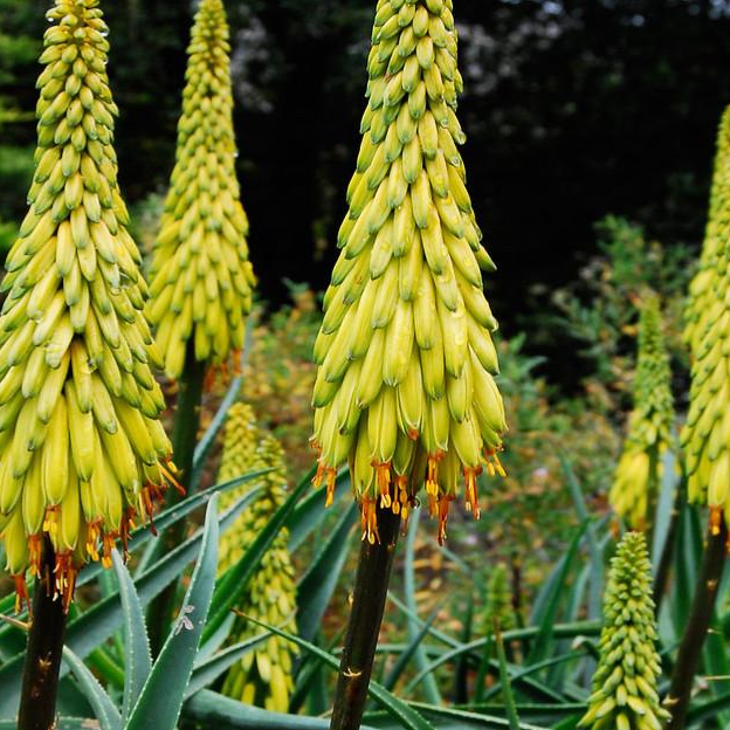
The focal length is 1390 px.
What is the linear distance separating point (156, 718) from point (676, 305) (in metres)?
6.90

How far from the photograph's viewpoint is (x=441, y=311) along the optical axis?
5.87 feet

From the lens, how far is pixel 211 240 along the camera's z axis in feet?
9.60

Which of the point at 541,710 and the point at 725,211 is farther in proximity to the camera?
the point at 541,710

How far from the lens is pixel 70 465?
1816 millimetres

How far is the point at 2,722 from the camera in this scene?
9.15 ft

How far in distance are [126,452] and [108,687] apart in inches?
57.9

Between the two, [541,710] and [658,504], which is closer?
[541,710]

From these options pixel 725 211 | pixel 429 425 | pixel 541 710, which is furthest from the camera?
pixel 541 710

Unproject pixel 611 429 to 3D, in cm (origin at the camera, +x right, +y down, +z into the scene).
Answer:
(137, 36, 768)

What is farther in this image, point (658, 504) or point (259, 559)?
point (658, 504)

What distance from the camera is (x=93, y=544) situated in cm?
185

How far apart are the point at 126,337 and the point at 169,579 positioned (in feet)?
3.35

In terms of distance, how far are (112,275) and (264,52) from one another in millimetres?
12358

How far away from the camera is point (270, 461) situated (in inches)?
124

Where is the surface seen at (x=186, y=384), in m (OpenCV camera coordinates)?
(-0.39, 0.04, 3.02)

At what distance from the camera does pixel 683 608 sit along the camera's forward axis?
3.74 meters

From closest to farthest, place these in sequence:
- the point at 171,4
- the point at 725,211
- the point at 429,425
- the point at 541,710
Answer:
the point at 429,425, the point at 725,211, the point at 541,710, the point at 171,4

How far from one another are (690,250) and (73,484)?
10194mm

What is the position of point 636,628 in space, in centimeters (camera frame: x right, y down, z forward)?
(45, 44, 228)

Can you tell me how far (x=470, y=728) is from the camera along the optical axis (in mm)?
2843

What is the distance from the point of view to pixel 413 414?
1.74 m

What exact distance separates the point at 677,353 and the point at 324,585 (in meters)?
6.04
